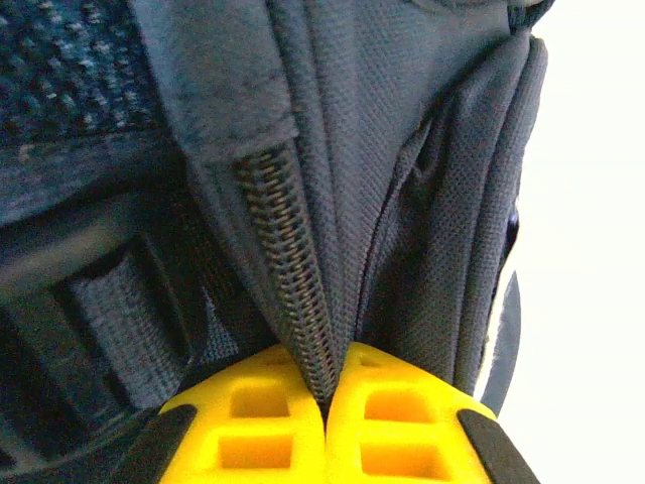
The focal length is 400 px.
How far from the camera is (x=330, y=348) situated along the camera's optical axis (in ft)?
0.23

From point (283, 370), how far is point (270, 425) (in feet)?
0.05

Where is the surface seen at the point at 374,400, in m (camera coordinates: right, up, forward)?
(0.009, -0.029, 0.070)

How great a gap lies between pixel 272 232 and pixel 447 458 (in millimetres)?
39

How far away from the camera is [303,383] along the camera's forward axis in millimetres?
70

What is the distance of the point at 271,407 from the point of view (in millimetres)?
71

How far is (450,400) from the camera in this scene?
65 mm

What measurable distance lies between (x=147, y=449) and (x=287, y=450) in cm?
1.9

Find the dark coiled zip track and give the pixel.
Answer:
(287, 262)

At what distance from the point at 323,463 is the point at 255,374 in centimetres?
2.5

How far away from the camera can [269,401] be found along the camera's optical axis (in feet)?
0.23

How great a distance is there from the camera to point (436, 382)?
0.07 metres

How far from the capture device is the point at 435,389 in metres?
0.07

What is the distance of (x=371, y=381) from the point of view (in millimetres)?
71

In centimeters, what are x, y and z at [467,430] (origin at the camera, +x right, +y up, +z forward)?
(2.1, -2.8, 5.7)
